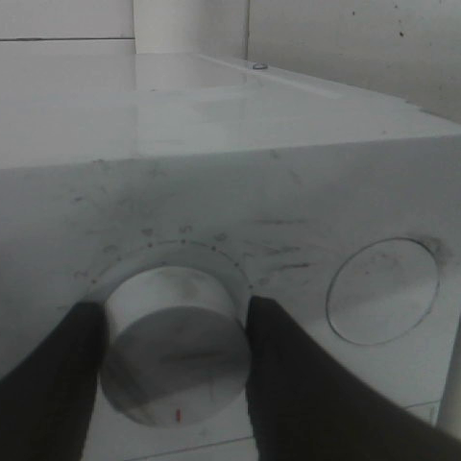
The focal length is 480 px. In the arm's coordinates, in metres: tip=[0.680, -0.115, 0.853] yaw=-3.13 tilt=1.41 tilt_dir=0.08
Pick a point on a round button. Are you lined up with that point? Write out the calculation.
Round button: pixel (381, 293)
Going straight down, the gripper lands at: (170, 336)
Error right in the picture ≈ -0.008 m (measured in the arm's xy plane; from this camera angle, the point appears right of the landing spot)
Error up in the picture ≈ 0.001 m
Picture right, in the arm's axes = (cos(yaw), sin(yaw)) = (cos(-3.13), sin(-3.13)) = (-1.000, -0.012)
Picture up, in the arm's axes = (-sin(yaw), cos(yaw)) = (0.012, -1.000)
Move = error right × picture right + error up × picture up = -0.008 × (-1.000, -0.012) + 0.001 × (0.012, -1.000) = (0.008, -0.001) m
Goal = tip + move = (0.680, -0.115) + (0.008, -0.001) = (0.688, -0.116) m
Distance to move = √(0.008² + (-0.001)²) = 0.008 m
Lined up (within 0.02 m)? 0.008 < 0.02, so yes
